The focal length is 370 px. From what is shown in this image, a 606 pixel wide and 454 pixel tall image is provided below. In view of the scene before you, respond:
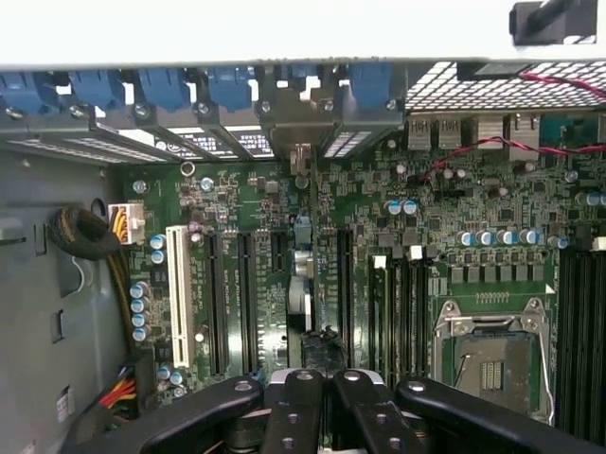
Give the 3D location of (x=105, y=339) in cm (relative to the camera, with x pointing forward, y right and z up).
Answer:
(21.6, -11.5, -6.3)

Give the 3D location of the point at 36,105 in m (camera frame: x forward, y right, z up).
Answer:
(0.111, -0.080, 0.038)

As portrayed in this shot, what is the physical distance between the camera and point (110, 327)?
22.1cm

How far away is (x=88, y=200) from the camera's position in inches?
8.03

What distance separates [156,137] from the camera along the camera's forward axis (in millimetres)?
154

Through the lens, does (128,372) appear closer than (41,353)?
No

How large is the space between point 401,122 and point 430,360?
0.574 ft

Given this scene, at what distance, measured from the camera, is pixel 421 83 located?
0.486 feet

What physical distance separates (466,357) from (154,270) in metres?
0.206

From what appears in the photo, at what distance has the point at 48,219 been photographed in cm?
17.1

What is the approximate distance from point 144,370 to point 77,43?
0.642ft

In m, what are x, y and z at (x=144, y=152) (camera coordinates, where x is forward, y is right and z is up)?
(0.181, -0.077, 0.038)

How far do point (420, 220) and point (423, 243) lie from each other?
14 millimetres

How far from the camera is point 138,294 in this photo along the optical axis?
0.228m

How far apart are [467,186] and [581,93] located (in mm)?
79

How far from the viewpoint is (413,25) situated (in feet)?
0.263

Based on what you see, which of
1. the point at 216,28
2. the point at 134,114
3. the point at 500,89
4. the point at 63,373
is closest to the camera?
the point at 216,28

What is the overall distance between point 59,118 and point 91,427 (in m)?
0.148

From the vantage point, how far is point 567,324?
0.241 meters

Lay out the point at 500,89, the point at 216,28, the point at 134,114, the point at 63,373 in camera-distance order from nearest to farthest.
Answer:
the point at 216,28, the point at 134,114, the point at 500,89, the point at 63,373

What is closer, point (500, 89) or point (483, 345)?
point (500, 89)

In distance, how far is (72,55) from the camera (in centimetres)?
8.0

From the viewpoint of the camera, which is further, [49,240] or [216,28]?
[49,240]
